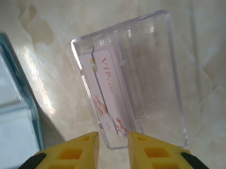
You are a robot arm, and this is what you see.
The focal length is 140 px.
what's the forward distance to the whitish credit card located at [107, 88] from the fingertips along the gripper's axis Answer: Approximately 3.5cm.
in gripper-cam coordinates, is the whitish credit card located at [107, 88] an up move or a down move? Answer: I'd say up.
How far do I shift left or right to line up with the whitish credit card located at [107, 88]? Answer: From here, 0.5cm to the left.
